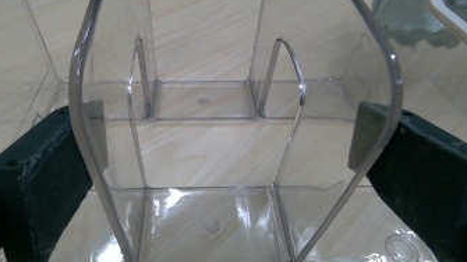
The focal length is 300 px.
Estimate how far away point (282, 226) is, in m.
0.170
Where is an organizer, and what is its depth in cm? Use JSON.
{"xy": [251, 160], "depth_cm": 20.1}
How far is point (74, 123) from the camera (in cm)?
7.0
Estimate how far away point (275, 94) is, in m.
0.220
